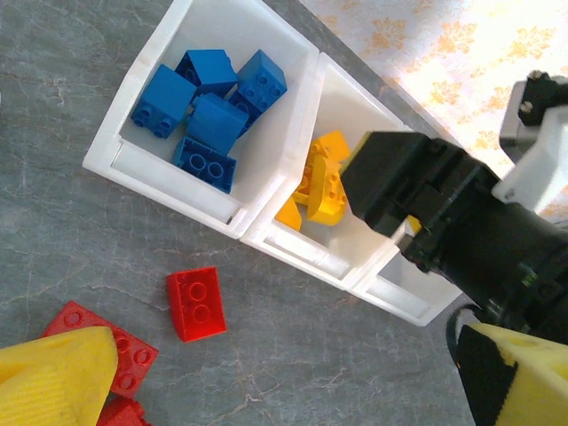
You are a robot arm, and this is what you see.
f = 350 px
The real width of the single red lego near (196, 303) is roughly 0.036 m.
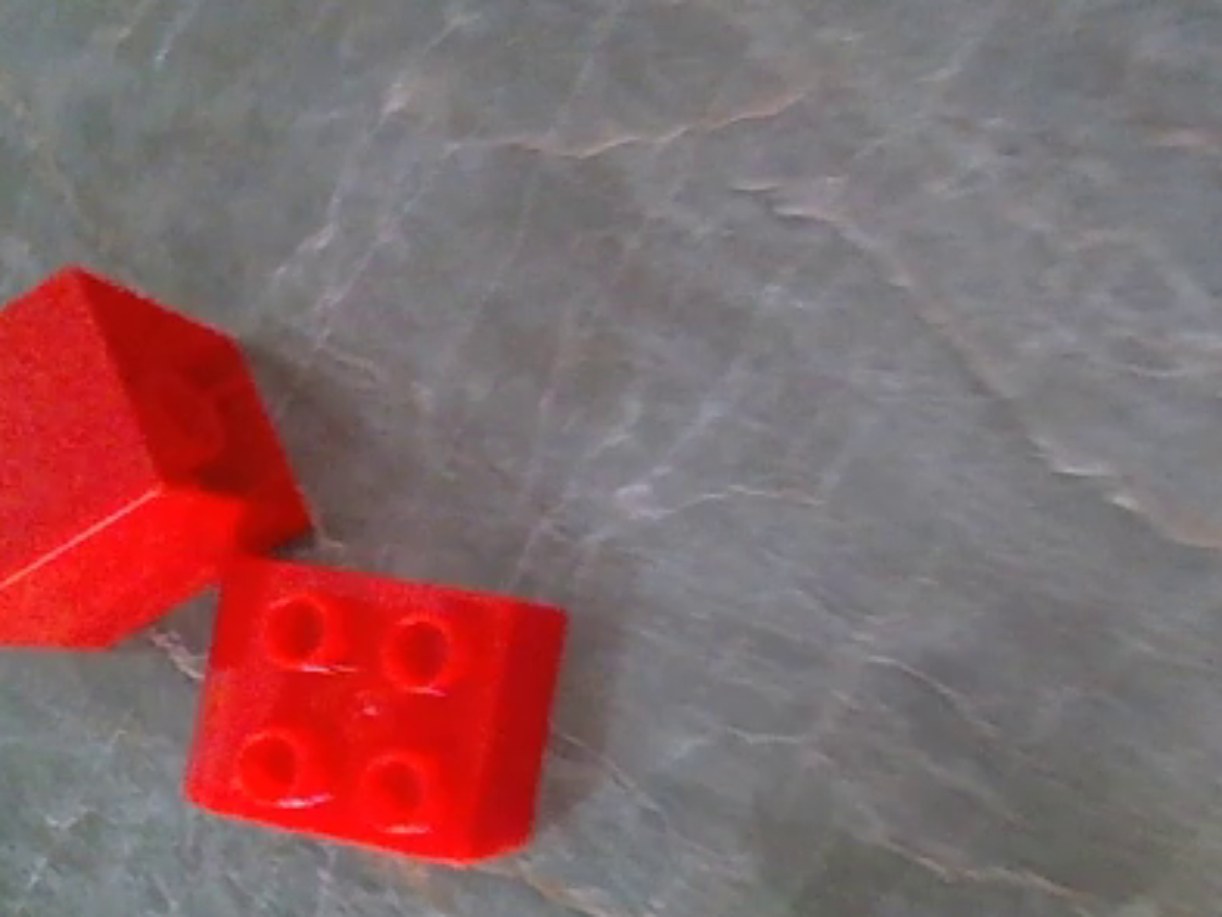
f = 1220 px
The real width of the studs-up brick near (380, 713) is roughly 0.043 m.
